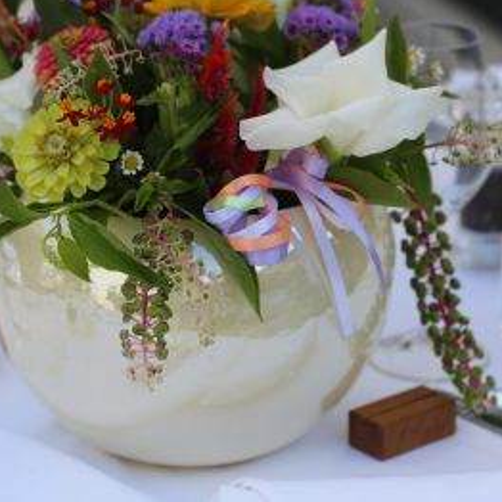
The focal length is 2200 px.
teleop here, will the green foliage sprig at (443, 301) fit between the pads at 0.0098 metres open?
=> no
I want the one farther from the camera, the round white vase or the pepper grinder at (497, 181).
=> the pepper grinder
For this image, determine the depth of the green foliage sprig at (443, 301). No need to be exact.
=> 1.2 metres
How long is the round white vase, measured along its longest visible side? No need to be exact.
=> 0.2 metres
